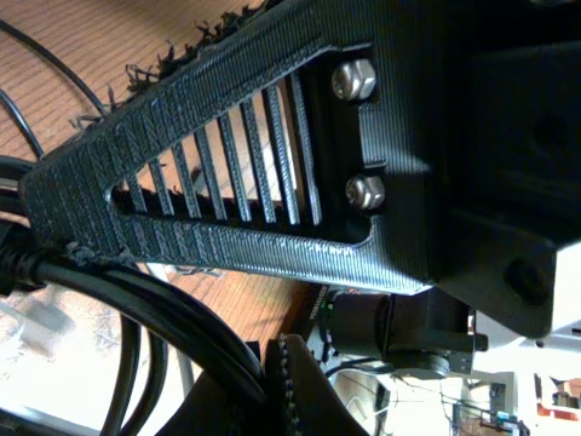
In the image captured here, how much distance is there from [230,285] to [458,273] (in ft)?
0.944

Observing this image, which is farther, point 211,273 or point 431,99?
point 211,273

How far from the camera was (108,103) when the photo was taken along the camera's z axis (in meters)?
0.263

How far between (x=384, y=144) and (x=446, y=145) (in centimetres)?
1.0

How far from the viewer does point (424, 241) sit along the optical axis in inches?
2.86

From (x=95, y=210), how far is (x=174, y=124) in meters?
0.021

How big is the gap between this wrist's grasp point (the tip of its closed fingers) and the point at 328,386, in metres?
0.030

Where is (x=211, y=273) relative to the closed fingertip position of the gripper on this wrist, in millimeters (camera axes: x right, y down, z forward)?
(-58, 12, 227)

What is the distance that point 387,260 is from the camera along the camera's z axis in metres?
0.074

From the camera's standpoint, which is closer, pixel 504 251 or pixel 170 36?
pixel 504 251

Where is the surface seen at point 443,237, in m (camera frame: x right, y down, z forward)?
(0.028, 0.004, 0.073)

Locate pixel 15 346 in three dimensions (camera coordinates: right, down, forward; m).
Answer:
(-0.150, 0.070, 0.202)

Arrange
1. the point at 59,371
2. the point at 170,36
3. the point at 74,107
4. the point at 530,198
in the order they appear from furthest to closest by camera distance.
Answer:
the point at 170,36
the point at 74,107
the point at 59,371
the point at 530,198

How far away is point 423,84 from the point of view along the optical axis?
6.3cm

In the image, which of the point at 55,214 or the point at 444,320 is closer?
the point at 55,214

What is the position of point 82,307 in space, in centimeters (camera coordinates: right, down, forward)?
(-13.0, 5.6, 23.6)

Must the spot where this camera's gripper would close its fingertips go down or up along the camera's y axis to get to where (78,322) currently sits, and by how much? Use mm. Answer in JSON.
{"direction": "down", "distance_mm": 30}

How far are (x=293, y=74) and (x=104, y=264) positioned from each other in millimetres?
50

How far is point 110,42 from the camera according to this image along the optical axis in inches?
10.70

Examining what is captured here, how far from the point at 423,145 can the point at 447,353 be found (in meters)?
0.303

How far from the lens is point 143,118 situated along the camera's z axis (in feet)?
0.211

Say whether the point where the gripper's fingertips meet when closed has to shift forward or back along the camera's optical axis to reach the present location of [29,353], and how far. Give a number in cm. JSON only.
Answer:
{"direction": "forward", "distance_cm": 11.3}

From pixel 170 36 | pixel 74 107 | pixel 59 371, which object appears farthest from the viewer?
pixel 170 36

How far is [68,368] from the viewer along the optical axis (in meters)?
0.224

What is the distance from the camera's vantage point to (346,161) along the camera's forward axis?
7.5 cm

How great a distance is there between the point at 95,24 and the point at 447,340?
352 millimetres

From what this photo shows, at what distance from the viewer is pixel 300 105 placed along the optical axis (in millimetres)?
73
